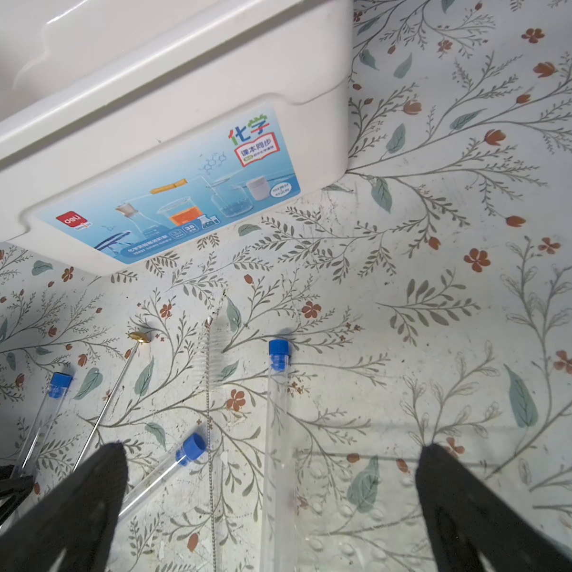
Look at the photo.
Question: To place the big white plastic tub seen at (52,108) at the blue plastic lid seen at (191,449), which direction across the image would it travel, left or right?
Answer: right

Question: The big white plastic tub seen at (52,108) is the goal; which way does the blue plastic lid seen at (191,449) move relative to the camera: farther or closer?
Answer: closer

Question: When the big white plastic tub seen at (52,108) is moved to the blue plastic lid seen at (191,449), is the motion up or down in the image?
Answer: down

